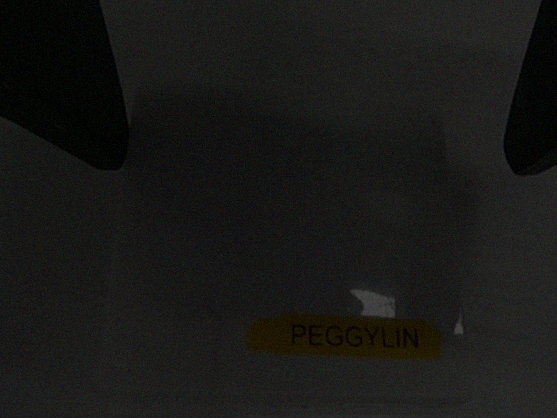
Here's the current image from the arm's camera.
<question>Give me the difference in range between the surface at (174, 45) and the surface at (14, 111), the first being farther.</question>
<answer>About 70 millimetres.</answer>
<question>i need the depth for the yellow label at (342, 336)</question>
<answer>About 138 millimetres.</answer>
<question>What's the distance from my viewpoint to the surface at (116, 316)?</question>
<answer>About 139 millimetres.</answer>
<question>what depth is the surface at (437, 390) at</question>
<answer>About 135 millimetres.</answer>
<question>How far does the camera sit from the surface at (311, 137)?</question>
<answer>About 163 millimetres.</answer>
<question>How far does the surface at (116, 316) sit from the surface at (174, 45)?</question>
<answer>About 77 millimetres.</answer>
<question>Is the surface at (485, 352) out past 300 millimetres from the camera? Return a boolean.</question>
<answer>False</answer>
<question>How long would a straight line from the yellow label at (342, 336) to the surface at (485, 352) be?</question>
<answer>About 34 millimetres.</answer>
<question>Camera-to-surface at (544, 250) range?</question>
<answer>About 157 millimetres.</answer>
